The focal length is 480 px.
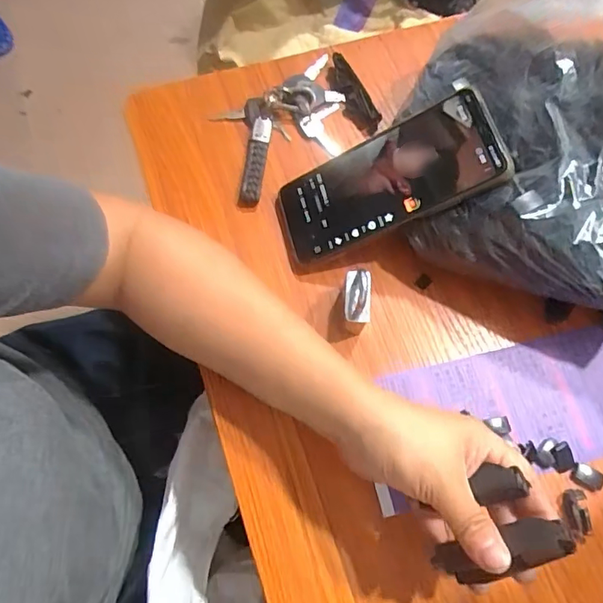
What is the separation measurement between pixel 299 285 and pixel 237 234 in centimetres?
7.1

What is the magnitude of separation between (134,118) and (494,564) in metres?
0.43

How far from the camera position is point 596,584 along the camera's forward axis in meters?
0.33

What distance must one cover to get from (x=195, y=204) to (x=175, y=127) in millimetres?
79

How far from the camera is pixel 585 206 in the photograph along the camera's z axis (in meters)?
0.33

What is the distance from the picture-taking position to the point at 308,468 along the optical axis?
34.6 centimetres

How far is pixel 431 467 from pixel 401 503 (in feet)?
0.29

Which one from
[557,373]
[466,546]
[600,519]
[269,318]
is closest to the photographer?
[466,546]

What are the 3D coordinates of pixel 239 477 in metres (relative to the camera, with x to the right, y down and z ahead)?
(-0.045, 0.126, 0.346)

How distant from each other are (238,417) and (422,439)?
0.458 feet

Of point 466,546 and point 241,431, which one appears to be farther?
point 241,431

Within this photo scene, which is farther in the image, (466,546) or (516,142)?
(516,142)

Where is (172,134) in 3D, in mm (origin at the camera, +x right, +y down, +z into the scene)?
(-117, -150, 437)

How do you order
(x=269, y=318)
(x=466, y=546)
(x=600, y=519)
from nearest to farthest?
(x=466, y=546)
(x=269, y=318)
(x=600, y=519)

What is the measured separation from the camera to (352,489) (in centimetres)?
34.5

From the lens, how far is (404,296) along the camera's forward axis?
393 mm

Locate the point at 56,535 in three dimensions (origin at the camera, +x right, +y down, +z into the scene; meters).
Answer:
(-0.143, 0.137, 0.276)

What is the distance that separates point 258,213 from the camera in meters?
0.41

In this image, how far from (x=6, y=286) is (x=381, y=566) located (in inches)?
11.45

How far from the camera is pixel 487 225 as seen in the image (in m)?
0.34

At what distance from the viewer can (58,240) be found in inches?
10.87

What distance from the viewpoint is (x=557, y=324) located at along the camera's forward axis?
395 mm
